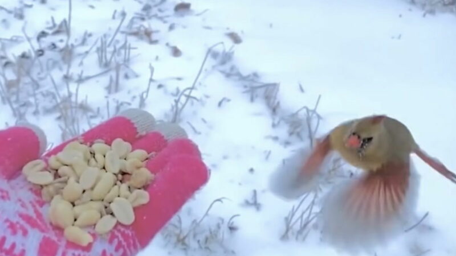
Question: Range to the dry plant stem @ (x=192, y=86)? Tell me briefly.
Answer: Looking through the camera, the dry plant stem @ (x=192, y=86) is about 221 cm away.

